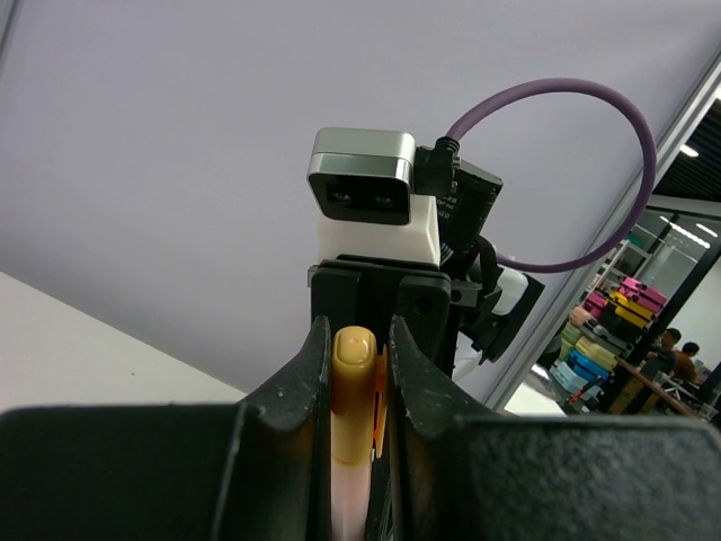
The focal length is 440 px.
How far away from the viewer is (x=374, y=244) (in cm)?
20.1

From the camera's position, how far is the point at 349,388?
0.125 m

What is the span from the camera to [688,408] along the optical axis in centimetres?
323.3

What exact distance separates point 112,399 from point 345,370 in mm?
600

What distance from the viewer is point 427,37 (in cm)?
68.5

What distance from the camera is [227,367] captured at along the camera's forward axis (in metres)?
0.823

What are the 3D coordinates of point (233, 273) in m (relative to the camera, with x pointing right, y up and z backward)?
(-0.236, -0.002, -0.781)

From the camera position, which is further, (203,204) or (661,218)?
(661,218)

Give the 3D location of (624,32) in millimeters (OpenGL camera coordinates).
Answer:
(399, 372, -675)

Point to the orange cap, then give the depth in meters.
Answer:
(352, 389), 0.125 meters

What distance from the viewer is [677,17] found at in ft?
2.197

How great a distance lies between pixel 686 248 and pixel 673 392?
2.330 meters

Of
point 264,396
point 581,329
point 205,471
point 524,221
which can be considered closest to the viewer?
point 205,471

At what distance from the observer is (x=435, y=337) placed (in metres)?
0.182

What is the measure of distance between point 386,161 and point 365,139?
0.044 feet

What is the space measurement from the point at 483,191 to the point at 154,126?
0.667m

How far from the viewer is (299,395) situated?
0.285ft

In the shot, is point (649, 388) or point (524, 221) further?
point (649, 388)
